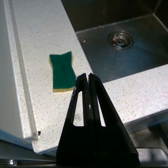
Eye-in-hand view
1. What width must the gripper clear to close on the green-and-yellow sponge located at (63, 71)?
Best guess: 5.0 cm.
